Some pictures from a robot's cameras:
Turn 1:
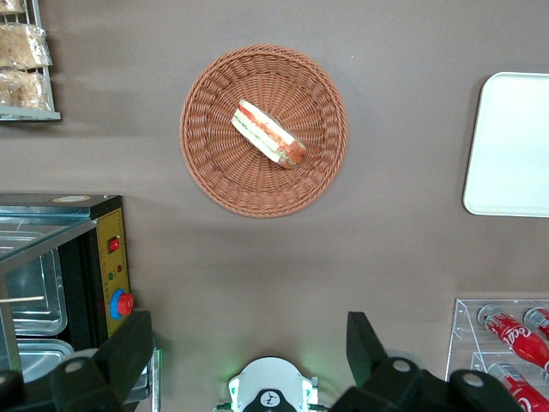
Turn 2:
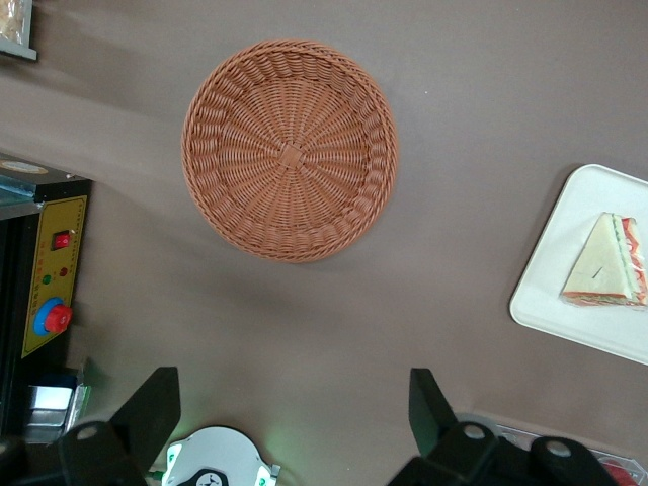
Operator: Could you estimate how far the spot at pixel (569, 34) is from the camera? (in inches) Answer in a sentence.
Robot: Its depth is about 21.2 inches.
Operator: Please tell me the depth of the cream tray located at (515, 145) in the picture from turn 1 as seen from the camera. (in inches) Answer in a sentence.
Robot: Its depth is about 24.8 inches.
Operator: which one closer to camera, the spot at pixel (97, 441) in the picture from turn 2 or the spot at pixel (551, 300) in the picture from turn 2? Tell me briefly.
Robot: The spot at pixel (97, 441) in the picture from turn 2.
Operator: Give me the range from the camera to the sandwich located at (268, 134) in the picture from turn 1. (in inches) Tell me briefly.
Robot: 20.7 inches, roughly.
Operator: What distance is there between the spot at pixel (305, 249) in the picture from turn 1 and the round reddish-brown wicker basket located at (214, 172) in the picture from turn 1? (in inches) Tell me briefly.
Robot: 9.4 inches or so.
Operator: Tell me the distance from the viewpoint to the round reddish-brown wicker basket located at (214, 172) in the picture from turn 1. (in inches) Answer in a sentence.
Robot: It's about 24.7 inches away.
